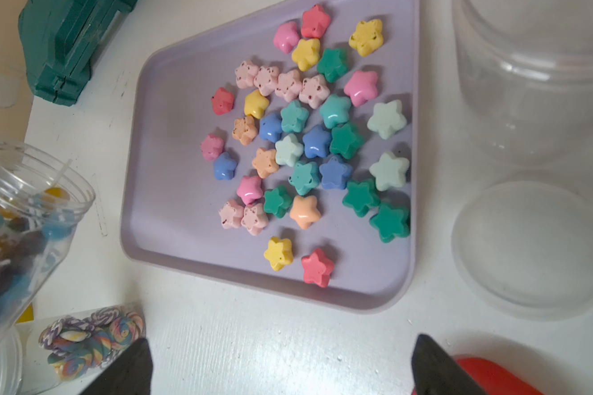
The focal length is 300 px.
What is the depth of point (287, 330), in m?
0.227
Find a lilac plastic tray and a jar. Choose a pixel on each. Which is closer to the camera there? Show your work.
Lilac plastic tray: at (173, 234), depth: about 30.1 cm
Jar: at (51, 351), depth: about 24.5 cm
Comparison: 24.5 < 30.1
Closer to the camera: jar
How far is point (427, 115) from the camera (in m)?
0.194
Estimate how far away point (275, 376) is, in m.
0.227
